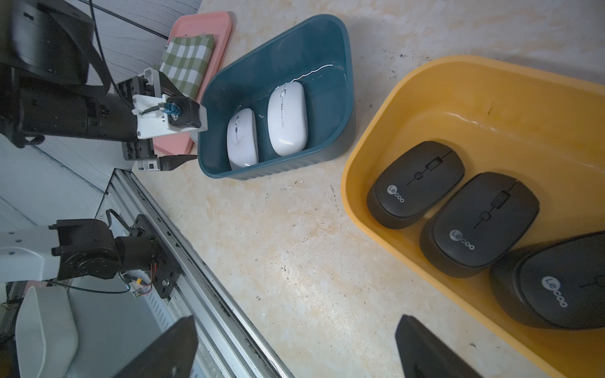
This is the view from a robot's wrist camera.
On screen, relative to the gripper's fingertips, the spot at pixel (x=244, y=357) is lower.
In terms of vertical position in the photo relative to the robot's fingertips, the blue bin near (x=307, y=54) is further up.
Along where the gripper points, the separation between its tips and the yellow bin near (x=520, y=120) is 13 cm.
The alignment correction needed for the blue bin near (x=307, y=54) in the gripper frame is 1 cm to the right and 12 cm up.
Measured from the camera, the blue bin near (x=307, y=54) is 30 cm away.
